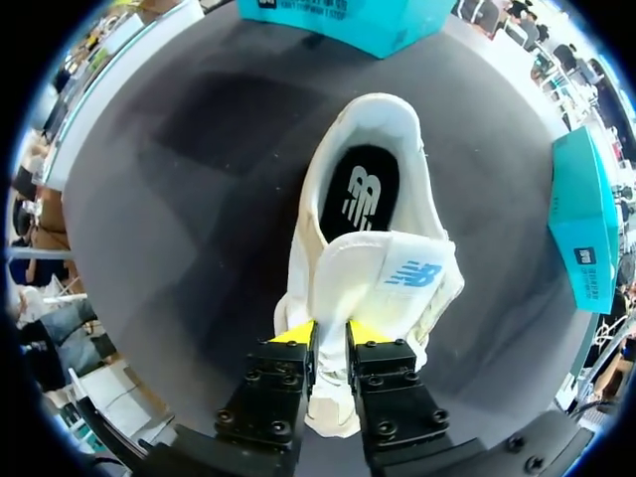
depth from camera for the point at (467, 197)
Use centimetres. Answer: 21.7
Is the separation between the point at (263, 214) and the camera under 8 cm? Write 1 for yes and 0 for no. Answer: 0
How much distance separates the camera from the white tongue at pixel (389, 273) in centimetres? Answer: 9.2
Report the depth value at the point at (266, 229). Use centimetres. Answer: 20.1
